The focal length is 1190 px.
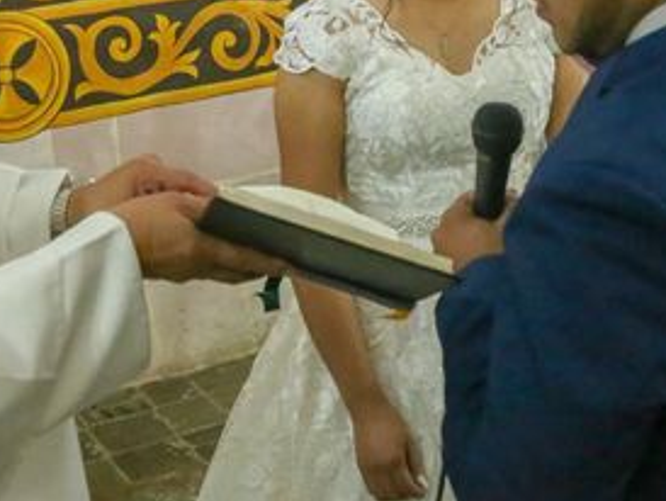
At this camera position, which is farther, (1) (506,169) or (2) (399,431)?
(2) (399,431)

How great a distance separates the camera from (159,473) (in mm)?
3892

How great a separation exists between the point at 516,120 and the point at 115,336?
0.51m

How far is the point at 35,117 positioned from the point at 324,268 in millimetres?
3070

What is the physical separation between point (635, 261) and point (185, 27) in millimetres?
3655

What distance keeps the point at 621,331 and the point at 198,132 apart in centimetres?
368

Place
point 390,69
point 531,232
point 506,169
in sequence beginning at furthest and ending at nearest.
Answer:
point 390,69 > point 506,169 > point 531,232

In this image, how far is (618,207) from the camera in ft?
3.29

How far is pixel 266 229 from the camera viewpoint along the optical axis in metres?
1.42

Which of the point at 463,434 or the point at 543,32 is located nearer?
the point at 463,434

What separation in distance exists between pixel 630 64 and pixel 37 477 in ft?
3.16

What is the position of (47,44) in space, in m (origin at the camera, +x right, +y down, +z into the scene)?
(-1.01, -0.73, 4.22)

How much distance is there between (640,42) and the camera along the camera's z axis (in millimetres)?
1128

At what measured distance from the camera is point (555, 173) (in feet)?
3.46

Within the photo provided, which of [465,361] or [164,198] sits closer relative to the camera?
[465,361]

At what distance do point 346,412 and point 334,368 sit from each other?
155 millimetres

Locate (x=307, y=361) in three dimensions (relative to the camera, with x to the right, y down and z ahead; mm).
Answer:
(-46, 206, 2265)

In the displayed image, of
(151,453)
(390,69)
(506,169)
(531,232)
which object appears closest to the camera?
(531,232)

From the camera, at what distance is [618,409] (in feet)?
3.43

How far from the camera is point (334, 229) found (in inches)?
53.8

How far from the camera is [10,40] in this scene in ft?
13.6

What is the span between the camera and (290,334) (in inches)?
91.9

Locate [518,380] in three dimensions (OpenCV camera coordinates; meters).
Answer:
(0.17, 0.12, 1.08)
